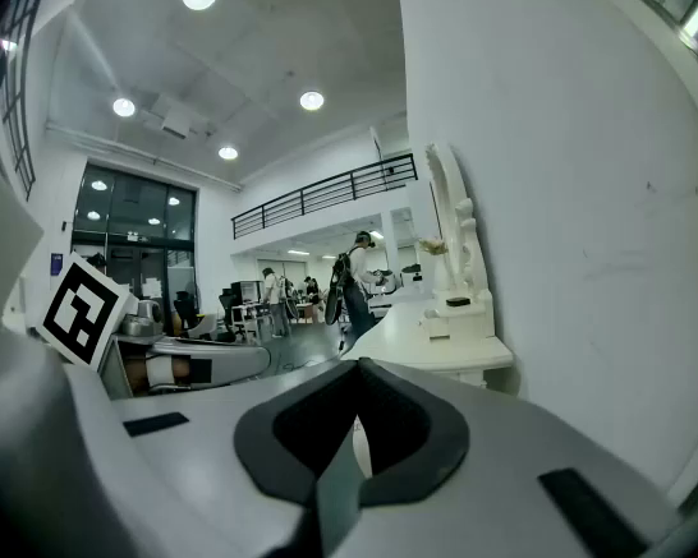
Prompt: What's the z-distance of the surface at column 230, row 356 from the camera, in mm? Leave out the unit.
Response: 139

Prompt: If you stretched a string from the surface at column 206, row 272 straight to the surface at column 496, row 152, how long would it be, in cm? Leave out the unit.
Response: 642.2

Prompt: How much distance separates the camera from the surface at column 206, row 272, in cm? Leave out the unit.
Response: 493.3

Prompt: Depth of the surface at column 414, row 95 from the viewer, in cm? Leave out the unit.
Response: 110.5

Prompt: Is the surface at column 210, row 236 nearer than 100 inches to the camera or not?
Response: no

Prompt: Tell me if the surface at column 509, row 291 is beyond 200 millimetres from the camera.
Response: yes

